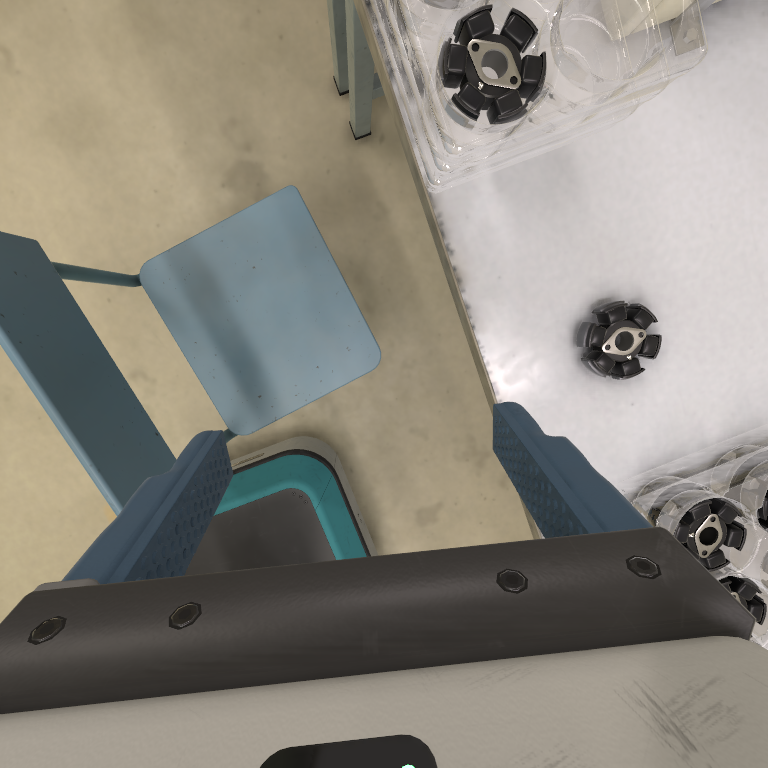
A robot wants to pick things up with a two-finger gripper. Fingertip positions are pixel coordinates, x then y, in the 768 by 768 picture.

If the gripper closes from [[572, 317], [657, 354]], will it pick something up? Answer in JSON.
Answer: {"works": true}

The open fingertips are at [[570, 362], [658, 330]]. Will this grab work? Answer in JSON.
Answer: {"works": true}

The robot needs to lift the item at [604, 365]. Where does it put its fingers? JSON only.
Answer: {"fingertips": [[604, 389], [620, 290]]}

